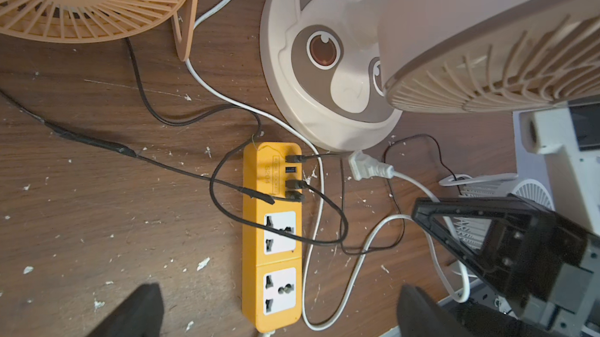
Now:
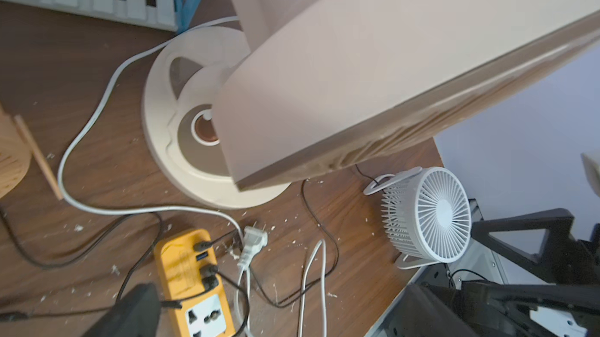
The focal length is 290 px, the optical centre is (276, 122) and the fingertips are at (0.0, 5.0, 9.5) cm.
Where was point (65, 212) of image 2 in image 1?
[179, 78]
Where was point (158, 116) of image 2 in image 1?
[280, 20]
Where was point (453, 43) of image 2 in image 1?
out of view
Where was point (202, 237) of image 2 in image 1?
[295, 151]
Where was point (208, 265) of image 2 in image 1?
[295, 180]
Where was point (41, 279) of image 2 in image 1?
[147, 130]
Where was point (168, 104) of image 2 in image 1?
[291, 12]
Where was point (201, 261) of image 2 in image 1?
[289, 175]
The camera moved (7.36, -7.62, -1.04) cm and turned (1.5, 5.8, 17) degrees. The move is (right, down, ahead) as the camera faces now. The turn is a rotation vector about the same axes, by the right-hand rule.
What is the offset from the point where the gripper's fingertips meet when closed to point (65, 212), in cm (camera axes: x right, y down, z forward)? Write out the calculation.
Same point in image 1: (179, 78)
Lens distortion: small, but non-square pixels can throw off triangulation
Depth by eye ~ 26.7 cm
Right of the camera ~ -19.5 cm
Down from the camera ~ 7.8 cm
From the fingertips = (right, down, depth) - fingertips = (-19.5, 7.8, 26.7) - (0.0, 5.0, 9.5) = (-19.5, 2.8, 17.2) cm
Would the fingertips close on that exact spot? no
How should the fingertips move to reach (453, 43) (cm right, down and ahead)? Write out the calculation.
Same point in image 1: out of view, so can't triangulate
Depth by eye ~ 8.9 cm
Right of the camera = (x - centre x) * depth / focal length = (453 - 276) * 8.9 / 290 = 5.4 cm
Down from the camera = (y - centre y) * depth / focal length = (43 - 122) * 8.9 / 290 = -2.4 cm
From the fingertips = (right, down, depth) - fingertips = (5.4, -2.4, 8.9) - (0.0, 5.0, 9.5) = (5.4, -7.4, -0.6) cm
Would the fingertips close on that exact spot? no
